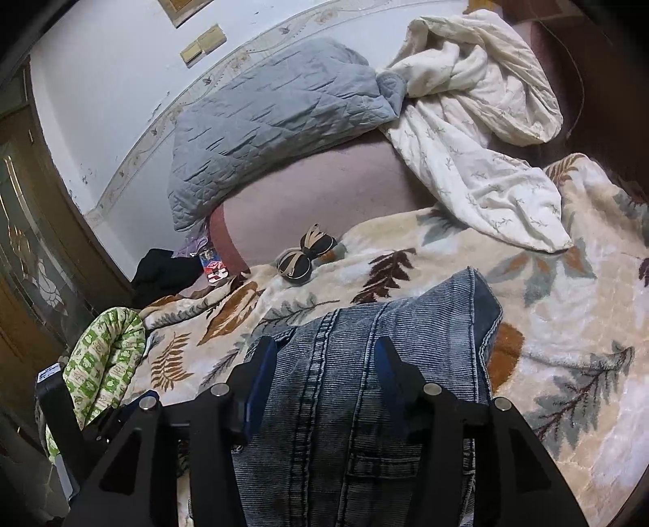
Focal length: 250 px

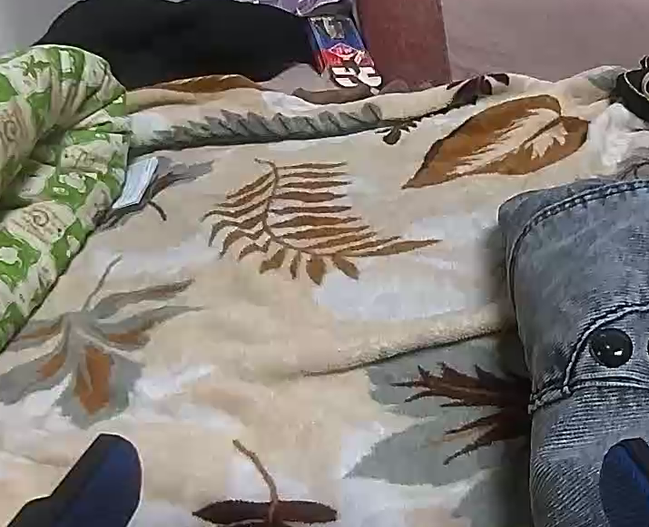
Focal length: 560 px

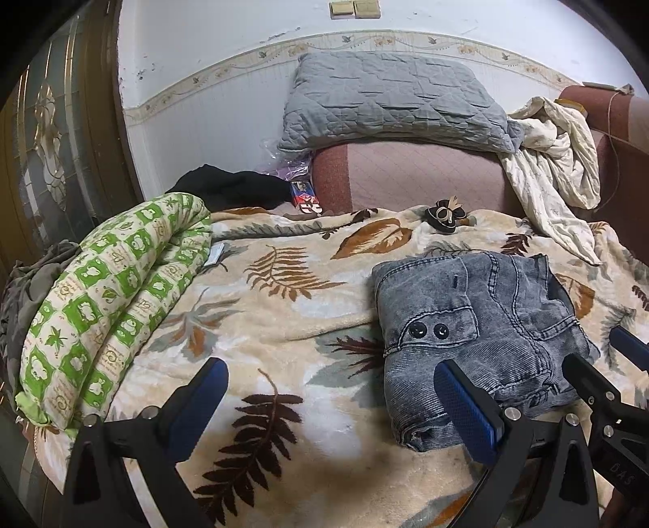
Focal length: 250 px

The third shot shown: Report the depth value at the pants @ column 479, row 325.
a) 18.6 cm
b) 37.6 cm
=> a
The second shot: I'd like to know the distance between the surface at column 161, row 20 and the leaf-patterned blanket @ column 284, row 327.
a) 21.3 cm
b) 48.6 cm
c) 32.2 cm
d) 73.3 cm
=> b
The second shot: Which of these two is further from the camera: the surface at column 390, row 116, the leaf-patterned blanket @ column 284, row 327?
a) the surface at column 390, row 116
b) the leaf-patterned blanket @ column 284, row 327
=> a
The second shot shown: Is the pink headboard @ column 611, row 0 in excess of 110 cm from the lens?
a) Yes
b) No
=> b
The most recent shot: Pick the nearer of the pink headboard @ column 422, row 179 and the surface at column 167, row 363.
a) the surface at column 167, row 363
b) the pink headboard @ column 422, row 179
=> a
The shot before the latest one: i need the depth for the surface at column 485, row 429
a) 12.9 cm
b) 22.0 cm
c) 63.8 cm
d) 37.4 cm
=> b
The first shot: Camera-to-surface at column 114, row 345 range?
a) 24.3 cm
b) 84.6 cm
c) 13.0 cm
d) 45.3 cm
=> d
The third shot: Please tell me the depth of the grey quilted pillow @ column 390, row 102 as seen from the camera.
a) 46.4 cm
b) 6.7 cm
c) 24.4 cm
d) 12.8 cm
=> a
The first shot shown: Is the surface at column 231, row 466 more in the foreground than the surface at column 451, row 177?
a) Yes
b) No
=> a
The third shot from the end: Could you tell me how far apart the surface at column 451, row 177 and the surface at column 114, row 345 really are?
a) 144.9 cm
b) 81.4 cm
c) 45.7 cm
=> b
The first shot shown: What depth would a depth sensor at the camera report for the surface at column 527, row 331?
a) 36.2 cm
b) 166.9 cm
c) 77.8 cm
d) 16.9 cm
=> d
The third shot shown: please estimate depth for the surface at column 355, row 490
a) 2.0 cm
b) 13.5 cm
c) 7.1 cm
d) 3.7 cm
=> b
